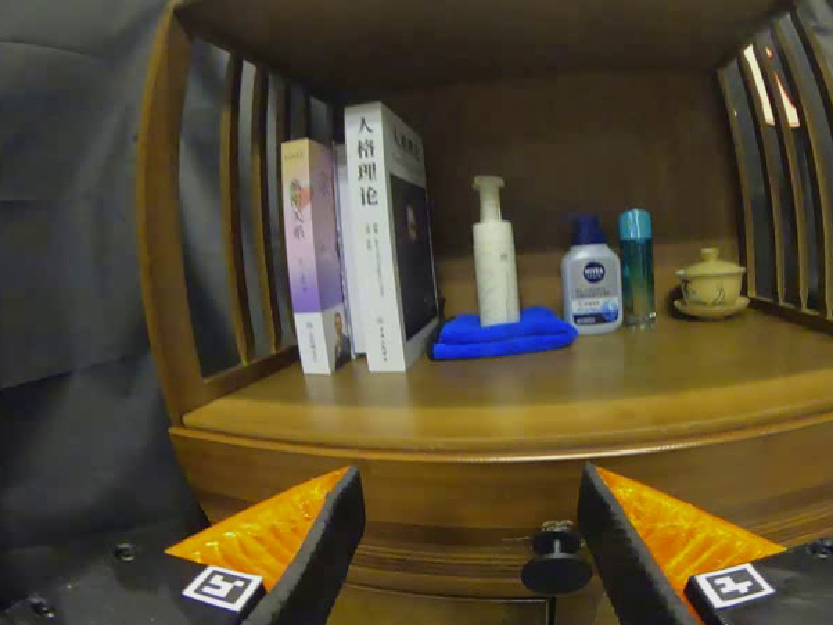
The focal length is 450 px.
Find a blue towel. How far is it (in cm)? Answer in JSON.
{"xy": [539, 334], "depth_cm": 41.8}
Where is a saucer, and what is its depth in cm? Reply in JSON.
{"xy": [736, 306], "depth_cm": 44.2}
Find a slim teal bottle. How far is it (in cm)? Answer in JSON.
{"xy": [631, 223], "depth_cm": 45.6}
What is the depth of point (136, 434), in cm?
61.3
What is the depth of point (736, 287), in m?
0.445
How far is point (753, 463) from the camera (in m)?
0.205
